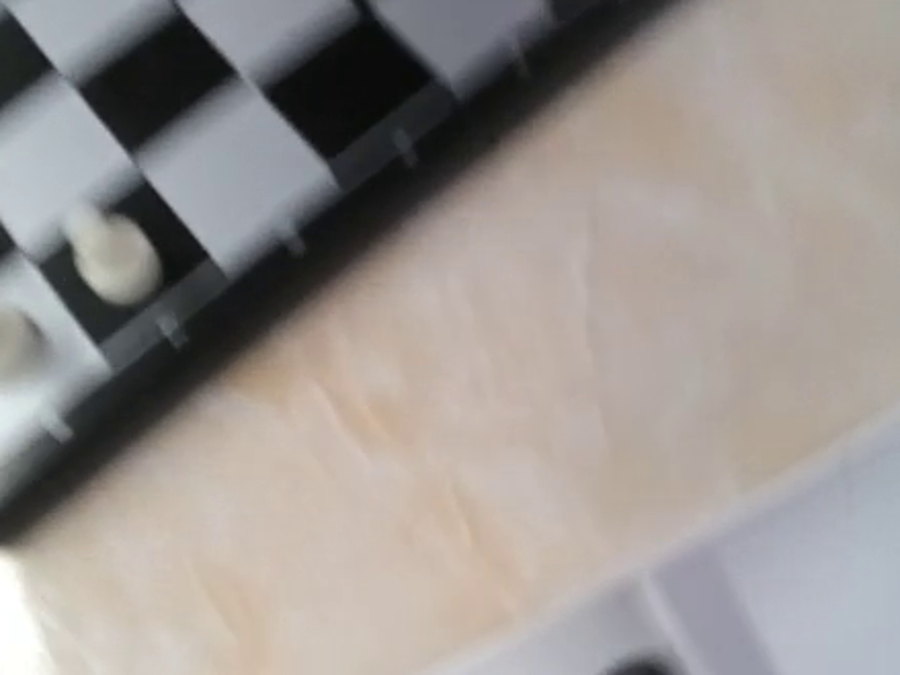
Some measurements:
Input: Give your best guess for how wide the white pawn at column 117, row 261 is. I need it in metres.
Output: 0.015 metres.
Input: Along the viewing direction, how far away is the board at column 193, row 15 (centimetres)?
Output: 23.9 centimetres.
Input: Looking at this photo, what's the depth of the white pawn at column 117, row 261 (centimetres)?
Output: 21.3 centimetres.
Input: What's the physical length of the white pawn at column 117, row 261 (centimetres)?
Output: 2.2 centimetres.
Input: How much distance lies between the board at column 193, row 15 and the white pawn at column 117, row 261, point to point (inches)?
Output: 2.5 inches.
